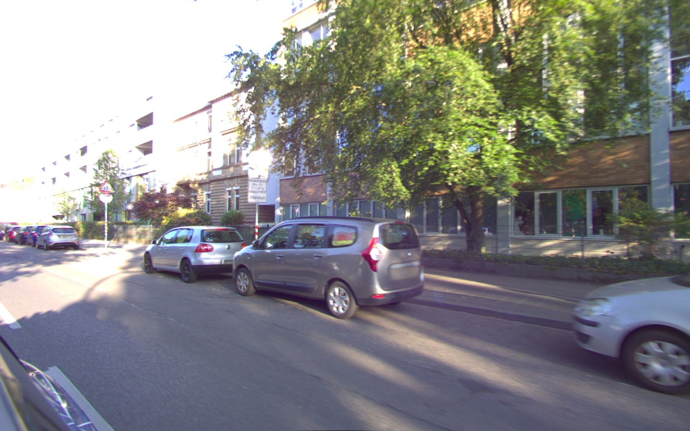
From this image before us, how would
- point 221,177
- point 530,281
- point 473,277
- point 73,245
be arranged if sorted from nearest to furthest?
point 530,281, point 473,277, point 73,245, point 221,177

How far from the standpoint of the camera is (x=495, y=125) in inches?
314

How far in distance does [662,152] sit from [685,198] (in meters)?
1.48

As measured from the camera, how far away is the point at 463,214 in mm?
15243

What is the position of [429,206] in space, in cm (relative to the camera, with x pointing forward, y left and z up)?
(1432, -358, 30)

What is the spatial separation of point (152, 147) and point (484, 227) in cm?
3862

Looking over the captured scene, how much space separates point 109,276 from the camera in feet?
34.2

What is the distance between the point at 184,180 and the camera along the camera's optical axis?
109 ft

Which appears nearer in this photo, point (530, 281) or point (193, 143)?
point (530, 281)

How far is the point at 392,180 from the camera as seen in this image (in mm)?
8845

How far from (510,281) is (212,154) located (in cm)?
2770

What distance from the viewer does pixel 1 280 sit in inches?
367

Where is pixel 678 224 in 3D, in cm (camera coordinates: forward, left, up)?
(864, -817, -23)

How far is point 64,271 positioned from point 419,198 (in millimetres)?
11856

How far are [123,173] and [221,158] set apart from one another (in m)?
15.2

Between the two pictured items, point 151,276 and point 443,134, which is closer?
point 443,134

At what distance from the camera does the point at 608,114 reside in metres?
7.86

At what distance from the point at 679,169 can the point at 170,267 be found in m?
15.2

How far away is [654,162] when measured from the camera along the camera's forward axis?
11.1 meters

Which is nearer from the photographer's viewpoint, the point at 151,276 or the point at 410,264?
the point at 410,264

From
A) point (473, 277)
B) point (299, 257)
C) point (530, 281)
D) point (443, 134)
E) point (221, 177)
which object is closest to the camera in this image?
point (299, 257)

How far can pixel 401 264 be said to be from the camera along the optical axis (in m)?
5.72

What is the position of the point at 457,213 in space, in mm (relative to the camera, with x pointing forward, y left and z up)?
(15166, -4990, 23)
